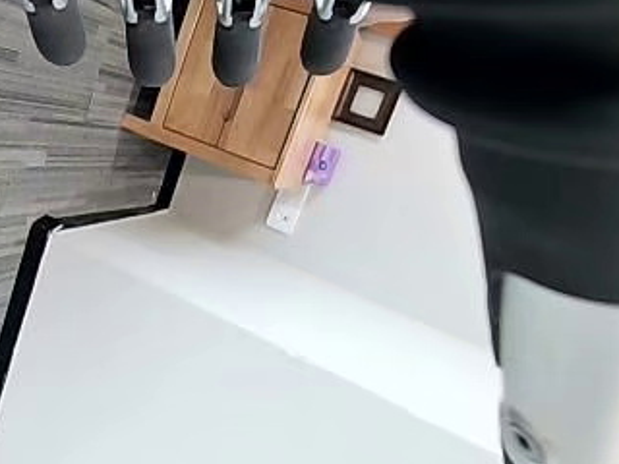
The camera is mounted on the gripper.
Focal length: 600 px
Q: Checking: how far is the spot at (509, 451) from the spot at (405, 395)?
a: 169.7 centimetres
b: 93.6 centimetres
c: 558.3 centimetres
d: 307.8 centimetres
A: b
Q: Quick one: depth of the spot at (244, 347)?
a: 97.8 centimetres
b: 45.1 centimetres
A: a
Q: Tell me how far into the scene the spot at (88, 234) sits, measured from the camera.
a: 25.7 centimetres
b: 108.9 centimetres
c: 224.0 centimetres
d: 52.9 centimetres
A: b
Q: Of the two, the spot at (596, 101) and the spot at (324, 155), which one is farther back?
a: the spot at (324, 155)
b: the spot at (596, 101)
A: a
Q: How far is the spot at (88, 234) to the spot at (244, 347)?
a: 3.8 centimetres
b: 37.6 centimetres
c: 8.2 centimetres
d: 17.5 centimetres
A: b
